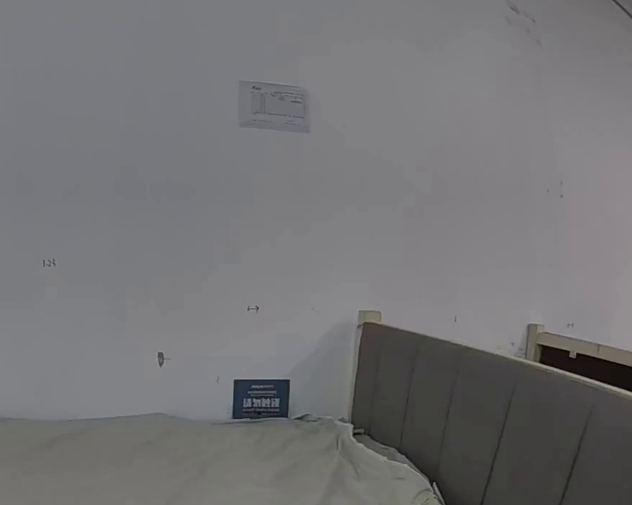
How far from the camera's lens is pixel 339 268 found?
1.317 m

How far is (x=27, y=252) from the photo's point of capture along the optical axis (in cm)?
99.1

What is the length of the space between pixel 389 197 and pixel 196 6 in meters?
0.897

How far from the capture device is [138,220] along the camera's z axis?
3.660 feet

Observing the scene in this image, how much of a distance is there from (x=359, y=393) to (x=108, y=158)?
3.292 feet

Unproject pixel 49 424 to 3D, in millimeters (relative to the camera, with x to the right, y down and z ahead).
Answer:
(-703, 445, 856)

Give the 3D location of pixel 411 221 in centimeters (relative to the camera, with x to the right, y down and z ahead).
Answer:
(33.0, -11.5, 142.2)

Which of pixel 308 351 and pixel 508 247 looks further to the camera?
pixel 508 247

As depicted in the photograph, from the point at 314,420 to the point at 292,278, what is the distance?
431 millimetres

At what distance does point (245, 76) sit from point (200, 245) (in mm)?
571

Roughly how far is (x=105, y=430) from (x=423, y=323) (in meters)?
1.085

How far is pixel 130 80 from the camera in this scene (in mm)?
1137

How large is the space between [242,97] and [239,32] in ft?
0.821

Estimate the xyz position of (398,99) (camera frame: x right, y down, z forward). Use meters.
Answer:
(0.318, -0.551, 1.445)

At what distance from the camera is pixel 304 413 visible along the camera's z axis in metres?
1.233

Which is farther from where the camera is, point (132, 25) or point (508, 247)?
point (508, 247)

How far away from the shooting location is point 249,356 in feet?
3.928

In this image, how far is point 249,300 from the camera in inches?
47.64

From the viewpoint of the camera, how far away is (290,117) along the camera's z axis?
129.9 centimetres

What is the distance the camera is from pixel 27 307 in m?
0.975

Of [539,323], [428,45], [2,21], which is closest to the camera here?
[2,21]

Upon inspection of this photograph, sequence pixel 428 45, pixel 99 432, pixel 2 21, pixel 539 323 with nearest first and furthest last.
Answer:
pixel 99 432
pixel 2 21
pixel 428 45
pixel 539 323

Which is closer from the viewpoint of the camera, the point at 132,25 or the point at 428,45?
the point at 132,25
